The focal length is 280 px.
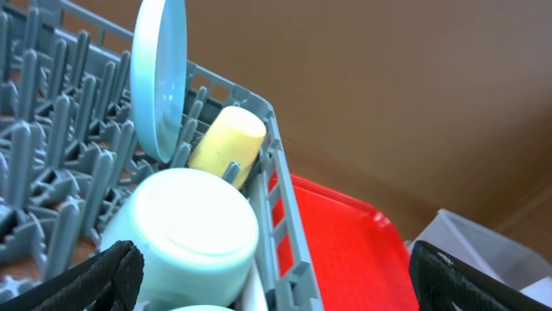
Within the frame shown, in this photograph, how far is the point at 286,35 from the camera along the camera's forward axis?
0.533m

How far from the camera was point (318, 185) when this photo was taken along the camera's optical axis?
0.514 meters

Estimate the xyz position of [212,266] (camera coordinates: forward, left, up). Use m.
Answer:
(0.178, 0.041, -0.070)

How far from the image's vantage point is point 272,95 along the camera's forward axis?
23.57 inches

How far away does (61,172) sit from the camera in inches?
10.35

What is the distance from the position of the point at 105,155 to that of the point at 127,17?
1.304ft

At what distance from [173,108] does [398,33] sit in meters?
0.459

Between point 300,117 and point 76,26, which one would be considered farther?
point 300,117

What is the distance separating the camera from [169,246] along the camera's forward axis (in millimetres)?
172

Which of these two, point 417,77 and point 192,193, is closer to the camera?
point 192,193

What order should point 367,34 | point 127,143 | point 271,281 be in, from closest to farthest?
point 271,281 → point 127,143 → point 367,34

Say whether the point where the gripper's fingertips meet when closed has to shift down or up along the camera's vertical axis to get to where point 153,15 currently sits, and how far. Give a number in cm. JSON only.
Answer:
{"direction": "up", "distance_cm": 14.5}

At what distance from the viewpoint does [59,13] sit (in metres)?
0.333

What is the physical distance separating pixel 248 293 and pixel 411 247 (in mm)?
398

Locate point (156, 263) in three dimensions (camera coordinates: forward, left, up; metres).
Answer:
(0.168, 0.073, -0.064)

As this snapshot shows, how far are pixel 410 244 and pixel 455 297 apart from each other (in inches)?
20.00

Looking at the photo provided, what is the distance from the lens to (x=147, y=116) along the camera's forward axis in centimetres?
22.8

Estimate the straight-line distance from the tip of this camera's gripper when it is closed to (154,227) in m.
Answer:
0.112

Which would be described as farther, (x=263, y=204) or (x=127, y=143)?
(x=263, y=204)

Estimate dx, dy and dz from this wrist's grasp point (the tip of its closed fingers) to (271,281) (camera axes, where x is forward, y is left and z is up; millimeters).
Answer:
(142, 3, -72)

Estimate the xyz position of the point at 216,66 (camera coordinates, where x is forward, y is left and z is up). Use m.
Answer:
(0.552, 0.119, 0.178)

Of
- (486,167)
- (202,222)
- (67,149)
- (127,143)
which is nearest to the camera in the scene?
(202,222)

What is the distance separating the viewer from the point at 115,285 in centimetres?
8.1

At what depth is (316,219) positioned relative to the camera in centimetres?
44.8

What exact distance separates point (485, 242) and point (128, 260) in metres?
0.653

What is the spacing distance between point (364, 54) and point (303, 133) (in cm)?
21.2

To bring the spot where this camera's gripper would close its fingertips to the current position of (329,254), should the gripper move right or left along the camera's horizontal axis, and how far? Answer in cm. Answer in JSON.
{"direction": "right", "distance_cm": 7.5}
